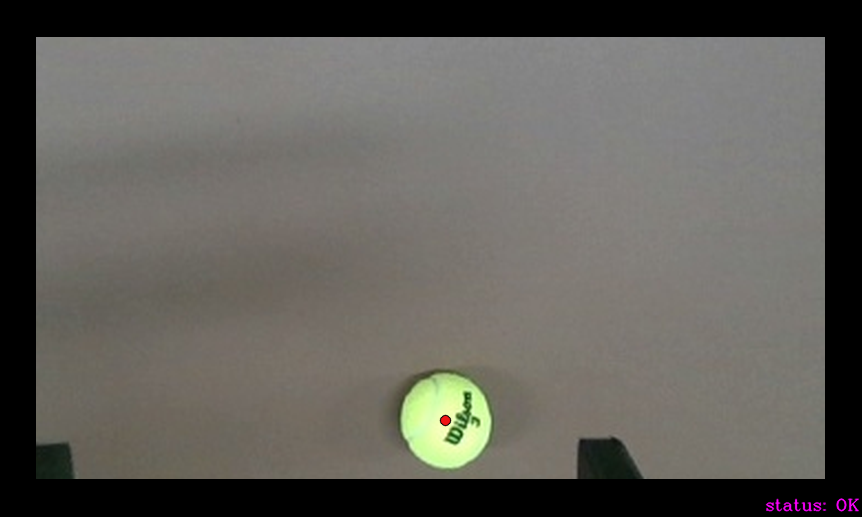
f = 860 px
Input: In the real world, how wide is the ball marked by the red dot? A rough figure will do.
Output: 70 mm
